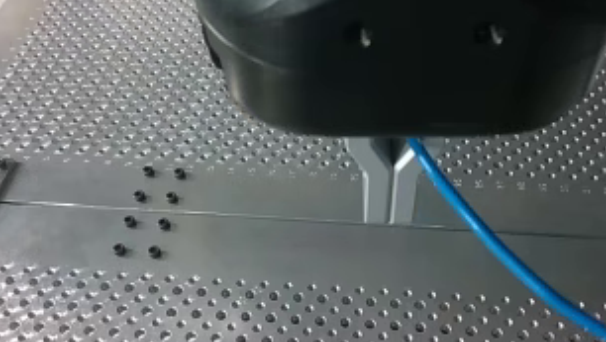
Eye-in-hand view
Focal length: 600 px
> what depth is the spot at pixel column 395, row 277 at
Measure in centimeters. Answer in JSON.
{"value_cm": 50.2}
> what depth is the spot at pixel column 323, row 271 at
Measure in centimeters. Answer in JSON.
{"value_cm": 50.8}
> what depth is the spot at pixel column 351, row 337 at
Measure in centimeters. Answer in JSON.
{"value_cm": 46.8}
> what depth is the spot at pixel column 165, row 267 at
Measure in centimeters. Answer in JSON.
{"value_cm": 51.7}
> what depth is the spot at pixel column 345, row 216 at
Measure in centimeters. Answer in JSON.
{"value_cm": 54.6}
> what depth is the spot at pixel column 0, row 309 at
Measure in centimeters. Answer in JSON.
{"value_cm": 49.8}
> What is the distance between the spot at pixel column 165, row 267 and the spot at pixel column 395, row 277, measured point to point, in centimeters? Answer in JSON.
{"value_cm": 19.5}
